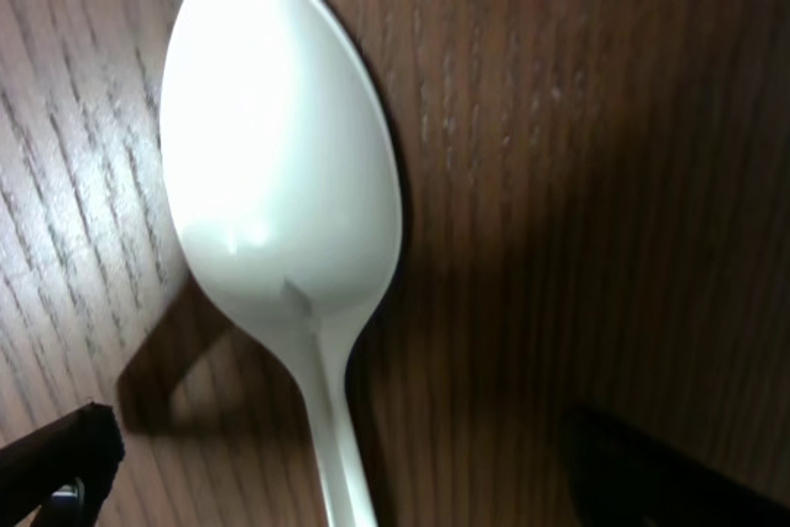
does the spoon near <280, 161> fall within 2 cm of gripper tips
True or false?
false
